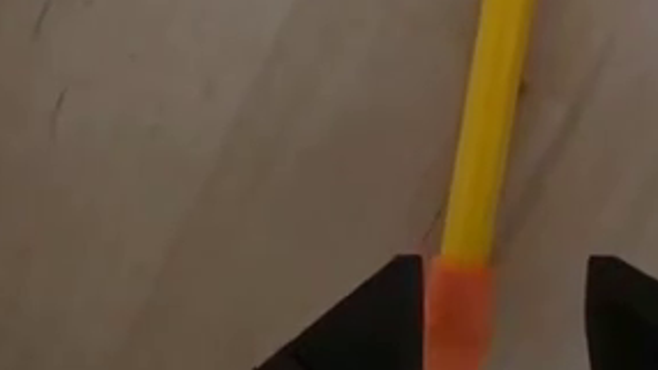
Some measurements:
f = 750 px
Find the depth of the surface at (222, 218). Answer: 132 millimeters, roughly.
What's the camera depth reading for the long yellow pencil near (497, 42)? Answer: About 113 millimeters.
Work out how far the surface at (442, 65) is from the camera's viewpoint. Answer: The surface at (442, 65) sits about 121 millimeters away.
How far is the surface at (460, 84) to the long yellow pencil near (497, 42)? Answer: Somewhere around 11 millimeters.
Range to the surface at (527, 1)? Answer: That's 113 millimeters.
Work out how far the surface at (266, 200) is from the camera's viewpoint. Answer: The depth is 130 millimeters.
How far away does the surface at (460, 84) sit from the point where this was shot? Answer: Depth: 122 millimeters.
For this image, determine the depth of the surface at (204, 1). Answer: That's 124 millimeters.
